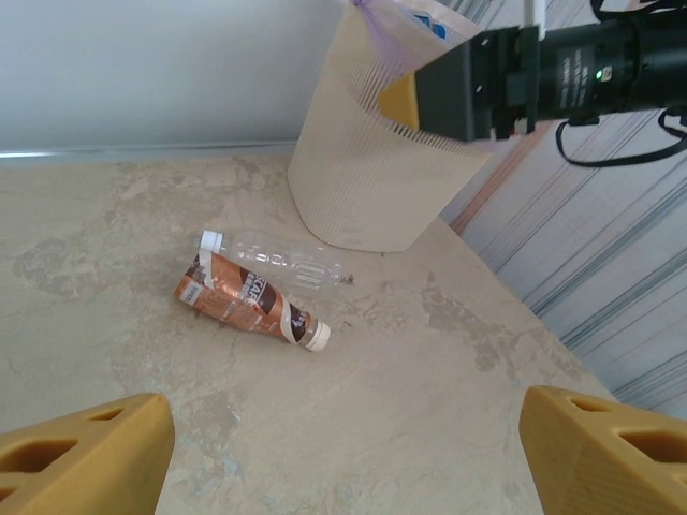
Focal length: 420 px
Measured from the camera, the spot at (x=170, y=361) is thirty-nine centimetres away.
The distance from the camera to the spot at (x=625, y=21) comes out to twenty-five centimetres.
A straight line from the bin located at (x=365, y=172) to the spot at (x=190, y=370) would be thirty centimetres long.
